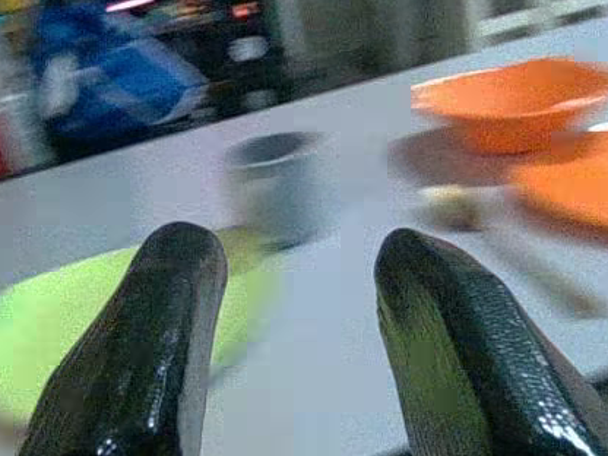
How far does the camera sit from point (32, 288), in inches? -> about 18.0 in
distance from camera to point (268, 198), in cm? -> about 46.6 cm
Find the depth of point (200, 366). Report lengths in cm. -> about 7.8 cm
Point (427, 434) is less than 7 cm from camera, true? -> no
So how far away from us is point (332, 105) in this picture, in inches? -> about 33.9 in
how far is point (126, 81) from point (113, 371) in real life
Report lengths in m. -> about 0.952 m
